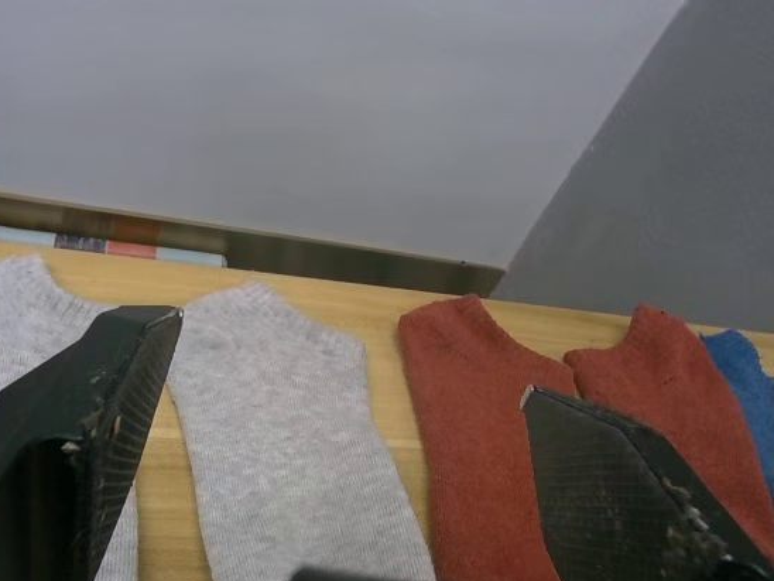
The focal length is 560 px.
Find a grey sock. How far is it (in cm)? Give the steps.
Pixel: (295, 474)
Endpoints: (195, 483), (374, 426)
Apparent size = sqrt((374 - 195)^2 + (483 - 426)^2) = 188 px
Real size: about 7.3 cm
Depth = focal length * real size / apparent size = 560 * 7.3 / 188 = 21.7 cm
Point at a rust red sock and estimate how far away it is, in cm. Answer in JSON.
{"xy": [468, 371], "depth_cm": 25.3}
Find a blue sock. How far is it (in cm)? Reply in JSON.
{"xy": [735, 354], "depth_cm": 31.9}
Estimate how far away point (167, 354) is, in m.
0.091
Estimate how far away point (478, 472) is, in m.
0.217
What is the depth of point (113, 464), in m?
0.068
